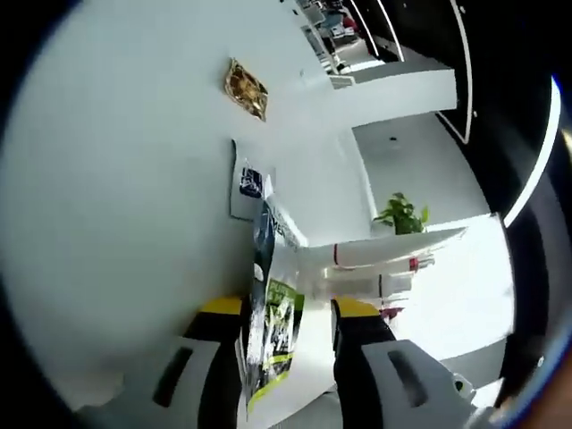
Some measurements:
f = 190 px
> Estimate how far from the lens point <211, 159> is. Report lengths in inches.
4.6 inches.
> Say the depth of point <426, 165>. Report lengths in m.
2.356 meters.
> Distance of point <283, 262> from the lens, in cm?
14.7 centimeters.
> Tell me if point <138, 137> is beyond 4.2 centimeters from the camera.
Yes.
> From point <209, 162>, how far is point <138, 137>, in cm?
5.4 centimeters.
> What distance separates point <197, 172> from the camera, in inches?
4.2 inches.
